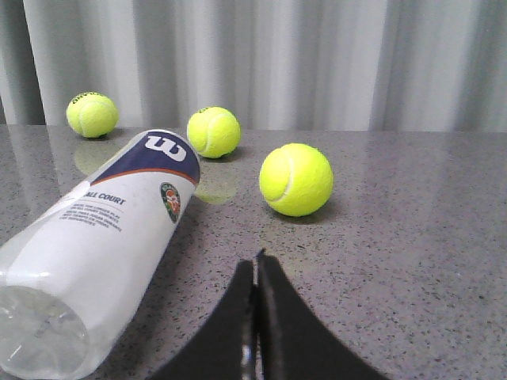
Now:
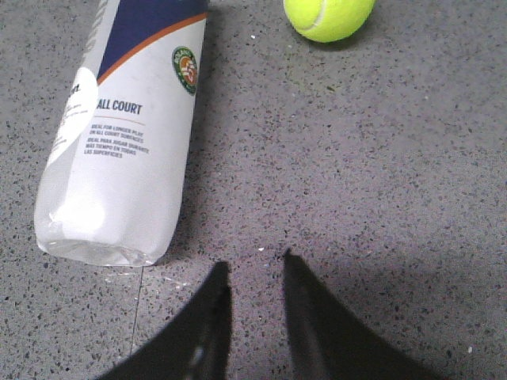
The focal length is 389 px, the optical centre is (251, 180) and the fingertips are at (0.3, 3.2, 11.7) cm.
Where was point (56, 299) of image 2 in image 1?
out of view
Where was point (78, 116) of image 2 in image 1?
[63, 202]
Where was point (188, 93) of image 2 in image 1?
[168, 215]
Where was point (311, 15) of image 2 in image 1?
[281, 185]
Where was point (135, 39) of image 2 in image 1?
[132, 167]
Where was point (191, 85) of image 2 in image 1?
[172, 212]
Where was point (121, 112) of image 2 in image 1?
[105, 200]
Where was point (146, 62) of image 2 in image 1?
[138, 179]
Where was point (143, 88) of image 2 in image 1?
[130, 192]
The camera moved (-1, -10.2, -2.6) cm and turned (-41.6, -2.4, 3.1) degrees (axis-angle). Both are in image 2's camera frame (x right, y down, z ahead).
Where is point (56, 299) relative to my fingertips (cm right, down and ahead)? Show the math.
In image 1: out of view, so can't triangulate
Depth by eye ~ 23.8 cm
Right of the camera ~ -11.8 cm
Down from the camera ~ 7.2 cm
Offset = (right, down, depth) - fingertips = (-11.8, 7.2, 23.8) - (0.3, 3.2, 11.7) = (-12.1, 4.0, 12.1) cm
Between the fingers? no
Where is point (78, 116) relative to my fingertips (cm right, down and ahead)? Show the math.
In image 1: (63, 202)
Lens distortion: small
Without the rotation = (63, 202) rotated by (41.6, 2.4, -3.1) degrees = (31, -110)
Shift in y = -110 - 116 = -226 px
Pixels from centre = -110 - 180 = -290 px
Depth = (focal length * move down - pixels from centre * move ahead) / shift = (389 * (-10.2) - (-290) * (-2.6)) / (-226) = (-3967.8 - 754) / (-226) = -4721.8 / (-226) = 20.9 cm
Right of the camera = (x - centre x) * depth / focal length = (78 - 251) * 20.9 / 389 = -9.3 cm
Down from the camera = (y - centre y) * depth / focal length = (116 - 180) * 20.9 / 389 = -3.4 cm
Offset = (right, down, depth) - fingertips = (-9.3, -3.4, 20.9) - (0.3, 3.2, 11.7) = (-9.6, -6.6, 9.2) cm
Between the fingers? no
